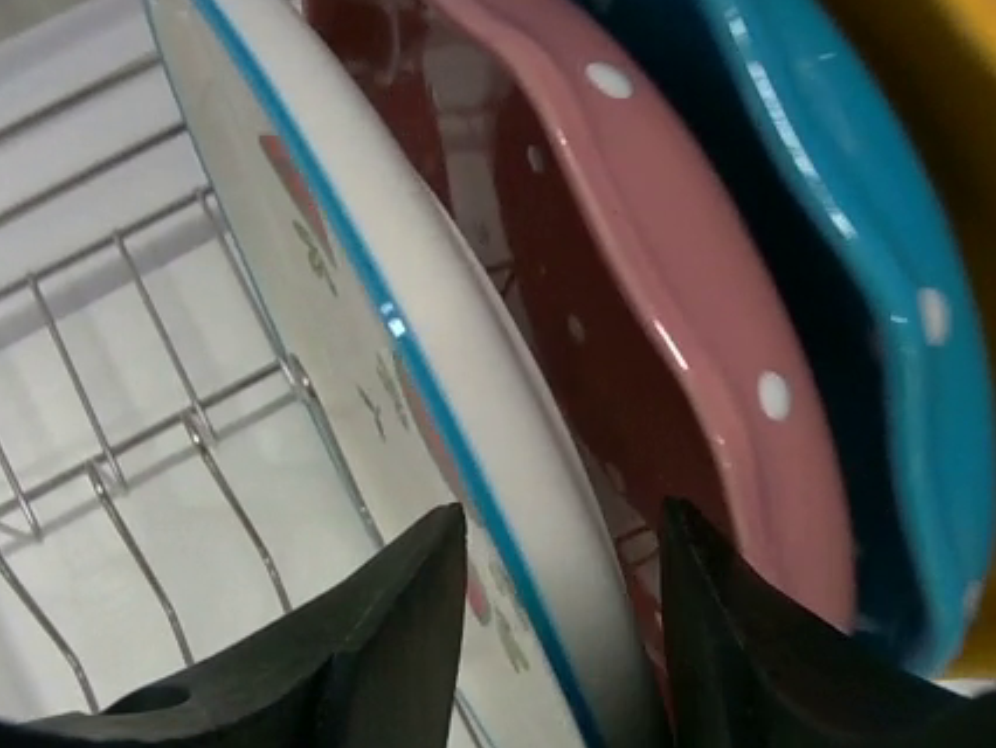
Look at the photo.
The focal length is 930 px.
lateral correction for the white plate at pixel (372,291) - Left.
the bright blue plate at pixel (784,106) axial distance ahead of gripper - 1.9 cm.
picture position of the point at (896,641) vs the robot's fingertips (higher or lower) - Lower.
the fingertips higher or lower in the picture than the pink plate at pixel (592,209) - Lower.
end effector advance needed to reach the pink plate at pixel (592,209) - 1.0 cm.
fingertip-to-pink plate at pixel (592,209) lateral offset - 0.5 cm right.
